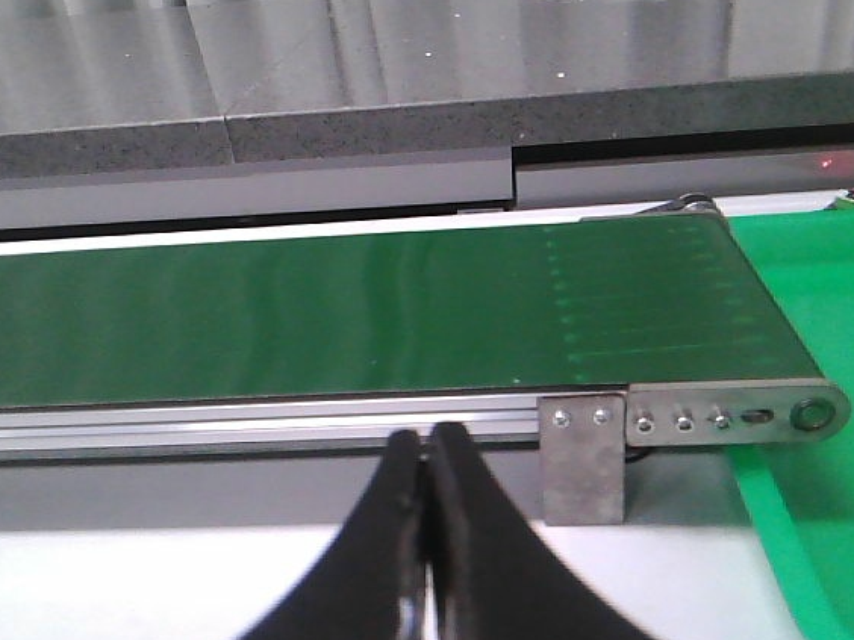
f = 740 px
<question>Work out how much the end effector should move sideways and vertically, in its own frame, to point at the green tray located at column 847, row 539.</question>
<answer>The gripper should go 17.1 cm right and 13.5 cm down.</answer>
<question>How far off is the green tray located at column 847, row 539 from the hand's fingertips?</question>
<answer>Around 26.3 cm, I'd say.</answer>
